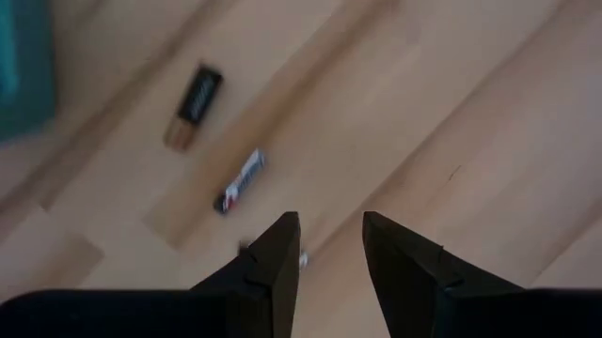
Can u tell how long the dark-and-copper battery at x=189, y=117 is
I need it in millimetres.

Based on the photo, the length of the dark-and-copper battery at x=189, y=117 is estimated at 48 mm.

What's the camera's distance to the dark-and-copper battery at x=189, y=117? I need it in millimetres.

The dark-and-copper battery at x=189, y=117 lies at roughly 159 mm from the camera.

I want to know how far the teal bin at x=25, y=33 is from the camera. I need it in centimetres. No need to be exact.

Relative to the camera, the teal bin at x=25, y=33 sits at a depth of 13 cm.

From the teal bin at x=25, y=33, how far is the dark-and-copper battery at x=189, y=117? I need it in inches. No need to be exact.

Straight-line distance, the teal bin at x=25, y=33 to the dark-and-copper battery at x=189, y=117: 3 in.

